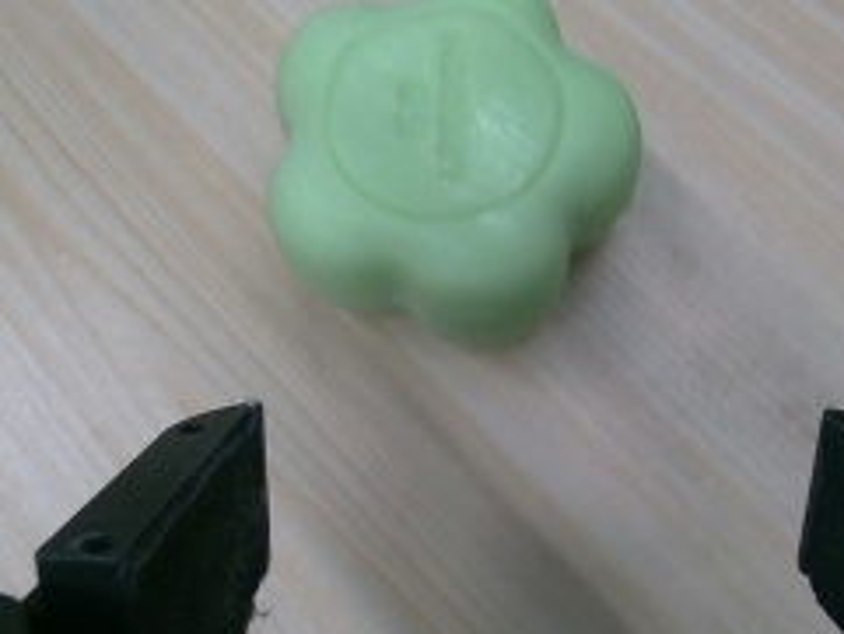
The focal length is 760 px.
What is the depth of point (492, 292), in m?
0.121
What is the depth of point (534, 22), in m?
0.128
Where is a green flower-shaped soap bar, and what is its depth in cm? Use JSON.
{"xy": [460, 162], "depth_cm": 12.1}
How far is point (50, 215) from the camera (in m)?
0.160
